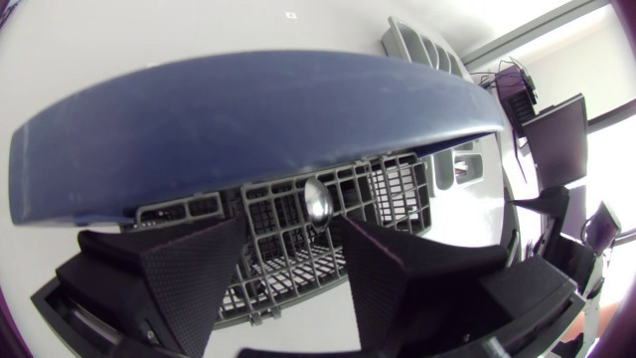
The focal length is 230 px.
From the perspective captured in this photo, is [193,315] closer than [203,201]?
Yes

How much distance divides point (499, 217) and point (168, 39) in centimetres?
97.3

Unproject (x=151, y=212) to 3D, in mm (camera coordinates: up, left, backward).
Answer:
(-25, 79, -91)

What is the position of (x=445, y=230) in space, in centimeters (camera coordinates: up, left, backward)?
(-13.6, -27.3, -37.6)

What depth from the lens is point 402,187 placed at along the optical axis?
6.55 inches

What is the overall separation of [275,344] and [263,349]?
0.053 feet

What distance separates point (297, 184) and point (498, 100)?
52.14 inches

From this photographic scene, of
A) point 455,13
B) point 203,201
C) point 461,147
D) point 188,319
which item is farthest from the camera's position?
point 455,13

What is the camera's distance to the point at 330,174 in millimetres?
137

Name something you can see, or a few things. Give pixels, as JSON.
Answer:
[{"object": "spoon", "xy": [318, 202]}]

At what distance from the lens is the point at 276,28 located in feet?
0.983

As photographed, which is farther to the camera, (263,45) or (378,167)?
(263,45)

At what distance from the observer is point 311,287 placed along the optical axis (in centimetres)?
11.9

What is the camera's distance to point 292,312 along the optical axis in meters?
0.220

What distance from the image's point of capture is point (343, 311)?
0.247 meters

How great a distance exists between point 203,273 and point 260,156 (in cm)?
6.0

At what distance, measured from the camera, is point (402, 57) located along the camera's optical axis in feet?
1.176

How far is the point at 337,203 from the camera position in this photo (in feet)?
0.465
